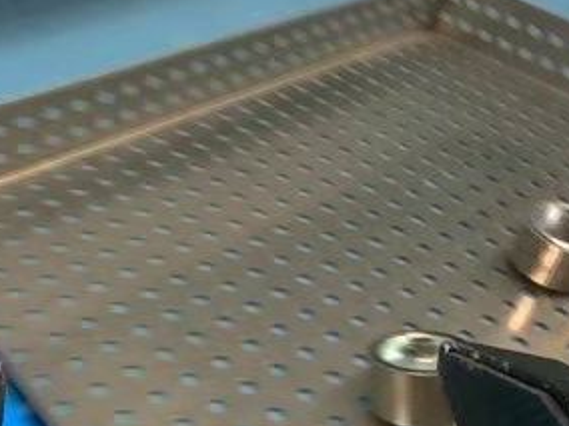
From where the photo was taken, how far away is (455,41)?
22.04 inches

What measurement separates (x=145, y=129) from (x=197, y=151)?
0.102 ft

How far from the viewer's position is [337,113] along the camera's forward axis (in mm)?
462

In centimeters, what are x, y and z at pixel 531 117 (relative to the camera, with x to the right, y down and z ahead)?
(14.0, -5.5, 49.1)

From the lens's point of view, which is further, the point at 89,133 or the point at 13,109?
the point at 89,133

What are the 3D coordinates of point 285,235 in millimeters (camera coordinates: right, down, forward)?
(0, 10, 365)

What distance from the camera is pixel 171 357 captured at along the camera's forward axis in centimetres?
29.3

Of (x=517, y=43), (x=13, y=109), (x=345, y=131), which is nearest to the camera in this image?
(x=13, y=109)

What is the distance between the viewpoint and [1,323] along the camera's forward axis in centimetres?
29.0

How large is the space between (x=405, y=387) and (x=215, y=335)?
76 millimetres

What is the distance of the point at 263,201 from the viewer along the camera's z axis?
15.12 inches

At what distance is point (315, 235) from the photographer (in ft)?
1.209

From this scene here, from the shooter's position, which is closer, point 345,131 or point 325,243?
point 325,243

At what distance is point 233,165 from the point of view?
1.325 ft

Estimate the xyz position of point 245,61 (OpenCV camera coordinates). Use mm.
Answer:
(-23, -84, 450)

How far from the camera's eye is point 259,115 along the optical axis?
1.470ft

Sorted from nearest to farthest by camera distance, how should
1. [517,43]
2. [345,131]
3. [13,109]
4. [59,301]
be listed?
[59,301]
[13,109]
[345,131]
[517,43]

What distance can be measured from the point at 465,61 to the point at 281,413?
0.328 metres

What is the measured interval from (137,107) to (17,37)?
0.435ft

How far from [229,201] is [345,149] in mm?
83

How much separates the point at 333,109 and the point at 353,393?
0.212 metres

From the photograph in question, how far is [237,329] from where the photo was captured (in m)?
0.311
